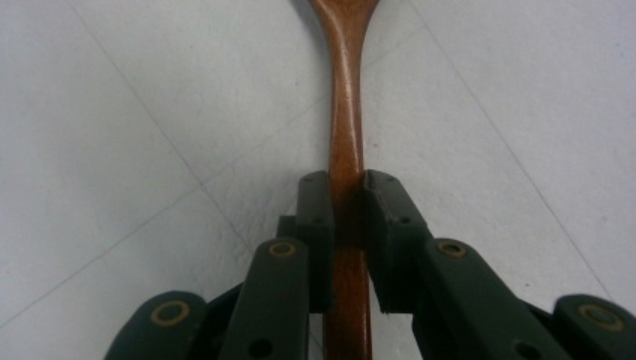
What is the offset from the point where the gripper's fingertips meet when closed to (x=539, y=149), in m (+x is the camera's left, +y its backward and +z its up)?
(-0.069, -0.001, 0.017)

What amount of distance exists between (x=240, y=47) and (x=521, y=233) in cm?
11.6

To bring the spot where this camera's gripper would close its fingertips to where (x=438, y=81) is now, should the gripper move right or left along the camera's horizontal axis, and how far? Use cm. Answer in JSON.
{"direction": "right", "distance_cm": 3.3}

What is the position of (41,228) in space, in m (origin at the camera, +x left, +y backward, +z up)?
(0.093, -0.108, -0.017)

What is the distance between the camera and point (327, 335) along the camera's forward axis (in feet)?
0.29

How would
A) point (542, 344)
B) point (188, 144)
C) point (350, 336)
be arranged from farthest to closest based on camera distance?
point (188, 144), point (350, 336), point (542, 344)

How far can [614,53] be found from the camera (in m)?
0.11

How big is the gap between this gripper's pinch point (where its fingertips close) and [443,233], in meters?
0.04

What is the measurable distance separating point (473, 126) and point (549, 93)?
29mm

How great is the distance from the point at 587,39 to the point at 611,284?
0.286 feet

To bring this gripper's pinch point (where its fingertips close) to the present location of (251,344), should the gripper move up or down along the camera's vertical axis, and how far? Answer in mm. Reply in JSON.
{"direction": "down", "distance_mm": 18}

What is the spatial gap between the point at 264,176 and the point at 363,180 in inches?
1.46

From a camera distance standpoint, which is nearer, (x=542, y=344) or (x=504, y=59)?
(x=542, y=344)

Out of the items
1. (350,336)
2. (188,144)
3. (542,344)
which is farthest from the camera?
(188,144)

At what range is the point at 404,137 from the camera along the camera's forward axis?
0.365ft

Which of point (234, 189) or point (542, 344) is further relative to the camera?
point (234, 189)

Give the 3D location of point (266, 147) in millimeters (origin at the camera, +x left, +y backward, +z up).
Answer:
(17, -110, 11)

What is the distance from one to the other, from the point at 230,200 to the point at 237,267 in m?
0.02

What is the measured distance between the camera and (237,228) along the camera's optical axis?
11.1 cm

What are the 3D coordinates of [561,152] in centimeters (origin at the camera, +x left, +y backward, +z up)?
(-8.6, -11.4, 1.0)

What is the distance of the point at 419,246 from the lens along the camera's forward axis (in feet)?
0.23

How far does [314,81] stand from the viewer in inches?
4.31

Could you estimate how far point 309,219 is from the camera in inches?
2.86

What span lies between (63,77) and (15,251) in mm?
60

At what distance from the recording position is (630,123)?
11.4 cm

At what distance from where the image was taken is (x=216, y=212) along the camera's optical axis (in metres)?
0.11

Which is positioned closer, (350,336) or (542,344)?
(542,344)
